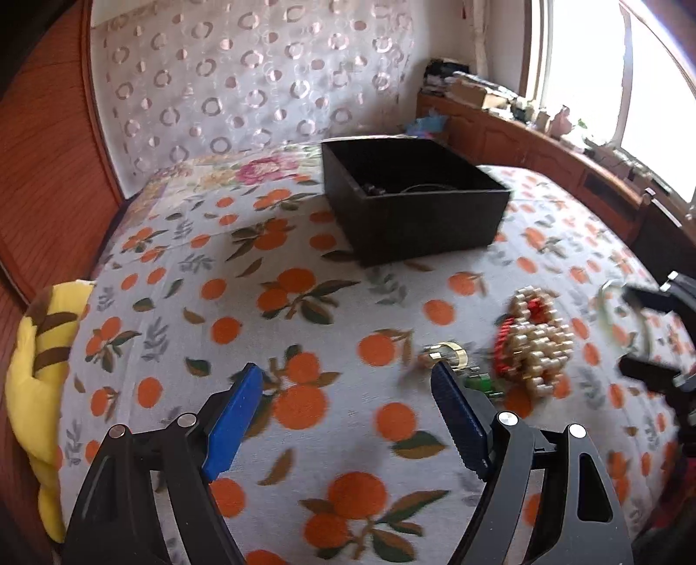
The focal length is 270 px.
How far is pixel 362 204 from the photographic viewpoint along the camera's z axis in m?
0.15

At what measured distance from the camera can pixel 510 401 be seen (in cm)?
12.2

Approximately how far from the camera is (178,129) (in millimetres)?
1353

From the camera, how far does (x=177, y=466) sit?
47 mm

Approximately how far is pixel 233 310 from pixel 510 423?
0.16 m

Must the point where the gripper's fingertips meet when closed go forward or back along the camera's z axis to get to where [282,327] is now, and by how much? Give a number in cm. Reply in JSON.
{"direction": "forward", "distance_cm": 2.7}

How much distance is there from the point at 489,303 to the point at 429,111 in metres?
2.17

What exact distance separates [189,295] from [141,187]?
2174 millimetres

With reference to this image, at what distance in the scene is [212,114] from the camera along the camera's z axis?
138.7cm

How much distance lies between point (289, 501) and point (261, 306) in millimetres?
118

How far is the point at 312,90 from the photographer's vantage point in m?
1.51

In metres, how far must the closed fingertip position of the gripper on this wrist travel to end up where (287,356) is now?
0.04

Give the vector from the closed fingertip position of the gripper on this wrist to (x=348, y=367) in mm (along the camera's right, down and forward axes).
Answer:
(1, 4, 10)

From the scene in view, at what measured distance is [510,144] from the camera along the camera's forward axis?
1149 millimetres

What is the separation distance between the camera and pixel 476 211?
0.575ft

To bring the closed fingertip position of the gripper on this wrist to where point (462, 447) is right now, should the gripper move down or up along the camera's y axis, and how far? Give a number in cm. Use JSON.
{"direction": "down", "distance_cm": 1.7}

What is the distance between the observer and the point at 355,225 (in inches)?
7.01

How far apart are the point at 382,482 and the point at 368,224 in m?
0.14

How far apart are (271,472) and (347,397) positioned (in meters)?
0.06

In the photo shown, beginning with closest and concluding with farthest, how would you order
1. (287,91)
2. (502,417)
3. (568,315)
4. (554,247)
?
1. (502,417)
2. (568,315)
3. (554,247)
4. (287,91)

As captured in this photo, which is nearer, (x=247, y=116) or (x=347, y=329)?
(x=347, y=329)

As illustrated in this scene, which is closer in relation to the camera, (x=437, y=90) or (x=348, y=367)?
(x=348, y=367)

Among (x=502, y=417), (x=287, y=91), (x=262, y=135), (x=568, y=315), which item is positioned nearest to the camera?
(x=502, y=417)

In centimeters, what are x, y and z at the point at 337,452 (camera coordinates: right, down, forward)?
(-0.5, 7.4, 11.0)

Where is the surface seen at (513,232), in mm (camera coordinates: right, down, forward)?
(167, -64, 229)

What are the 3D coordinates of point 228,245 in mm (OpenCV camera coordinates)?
(-103, -43, 212)

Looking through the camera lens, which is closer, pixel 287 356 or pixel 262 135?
pixel 287 356
